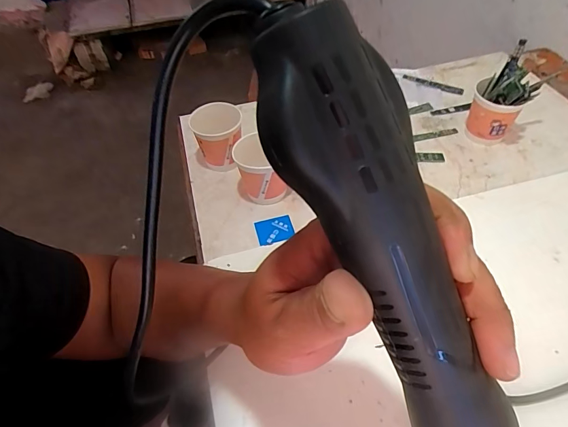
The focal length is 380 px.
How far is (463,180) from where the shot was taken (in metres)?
0.50

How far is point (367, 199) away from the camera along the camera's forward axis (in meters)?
0.11

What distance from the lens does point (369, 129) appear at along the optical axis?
0.361ft

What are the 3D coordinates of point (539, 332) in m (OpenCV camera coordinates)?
(0.244, 0.113, 0.361)

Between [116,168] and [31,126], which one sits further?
[31,126]

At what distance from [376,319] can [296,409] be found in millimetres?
233

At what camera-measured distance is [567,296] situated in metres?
0.38

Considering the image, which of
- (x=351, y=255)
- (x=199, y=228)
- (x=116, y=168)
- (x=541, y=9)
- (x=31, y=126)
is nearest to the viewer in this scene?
(x=351, y=255)

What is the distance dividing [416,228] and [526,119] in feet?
1.88

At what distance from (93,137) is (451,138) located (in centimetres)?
137.5

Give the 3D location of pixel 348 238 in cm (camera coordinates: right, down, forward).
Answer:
(2.1, 0.8, 12.3)

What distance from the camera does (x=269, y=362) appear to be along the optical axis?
7.13 inches

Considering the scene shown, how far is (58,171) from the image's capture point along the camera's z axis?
146.5 centimetres

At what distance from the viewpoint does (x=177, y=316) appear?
0.29 meters

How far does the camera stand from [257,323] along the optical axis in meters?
0.18

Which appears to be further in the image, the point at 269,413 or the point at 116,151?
the point at 116,151

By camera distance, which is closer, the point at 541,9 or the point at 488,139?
the point at 488,139

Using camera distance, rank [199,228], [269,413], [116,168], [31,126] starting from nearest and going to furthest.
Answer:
[269,413] < [199,228] < [116,168] < [31,126]

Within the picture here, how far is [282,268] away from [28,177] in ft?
5.50

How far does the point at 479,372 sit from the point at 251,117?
1.773 ft

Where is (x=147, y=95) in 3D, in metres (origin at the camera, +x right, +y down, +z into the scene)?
(-0.588, -0.506, 1.623)

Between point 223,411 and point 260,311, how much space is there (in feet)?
0.65

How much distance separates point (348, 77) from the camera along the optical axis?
0.11m
